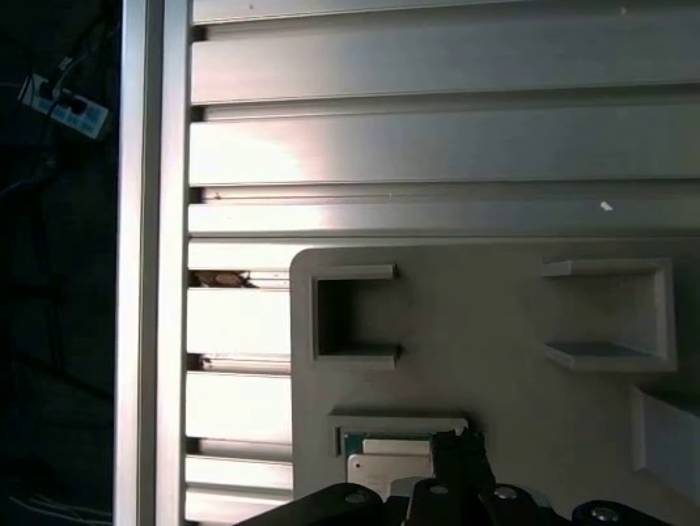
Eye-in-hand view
The distance from the camera to the ribbed metal table at pixel <454, 136> comes out to 224 mm.
In this image, the depth of the spot at pixel <398, 415> is roughly 217 mm.
The scene depth at the spot at pixel <96, 94> is 1237 mm.
Going straight from the spot at pixel <398, 415> to the cpu at pixel <384, 466> covers 22 mm.
From the lens, the spot at pixel <50, 213> is about 1253 mm away.
Seen from the camera, the cpu at pixel <384, 466> lies at a depth of 205 mm.
The distance from the camera to the spot at pixel <258, 356> minus the distance to the spot at pixel <323, 271> comes out to 45 mm.
The spot at pixel <576, 148> and the ribbed metal table at pixel <454, 136> are 49 mm apart.
